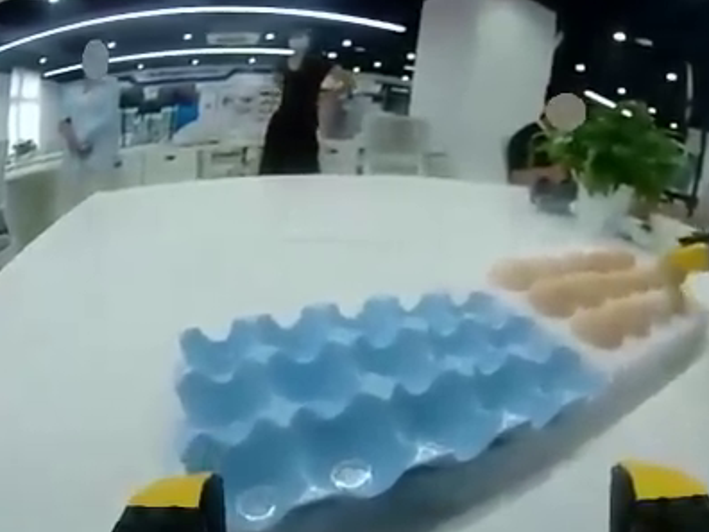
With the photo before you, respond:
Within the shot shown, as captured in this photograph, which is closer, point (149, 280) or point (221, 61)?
point (149, 280)

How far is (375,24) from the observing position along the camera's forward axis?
396.4cm

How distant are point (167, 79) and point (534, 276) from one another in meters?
5.272

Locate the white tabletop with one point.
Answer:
(74, 366)

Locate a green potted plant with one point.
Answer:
(620, 151)

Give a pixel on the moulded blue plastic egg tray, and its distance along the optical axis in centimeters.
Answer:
(369,400), 16.6 centimeters

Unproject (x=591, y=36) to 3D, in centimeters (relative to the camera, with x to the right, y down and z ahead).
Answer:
(255.1, -273.0, 313.7)

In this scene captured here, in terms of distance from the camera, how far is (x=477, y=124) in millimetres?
3099

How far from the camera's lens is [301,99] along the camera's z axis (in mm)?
2273

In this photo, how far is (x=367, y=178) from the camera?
3.543 feet

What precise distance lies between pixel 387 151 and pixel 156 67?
352.8 cm

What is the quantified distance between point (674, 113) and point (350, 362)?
14.761ft

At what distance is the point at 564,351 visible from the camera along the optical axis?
0.691ft

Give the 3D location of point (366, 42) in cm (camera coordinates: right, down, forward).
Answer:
(4.9, -277.5, 413.6)

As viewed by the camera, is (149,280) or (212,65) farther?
(212,65)

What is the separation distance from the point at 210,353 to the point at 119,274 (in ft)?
0.817

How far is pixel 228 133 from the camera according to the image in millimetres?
2600

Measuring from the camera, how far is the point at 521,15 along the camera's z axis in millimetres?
2820

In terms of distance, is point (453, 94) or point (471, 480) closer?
point (471, 480)

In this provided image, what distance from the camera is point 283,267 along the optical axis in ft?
1.365
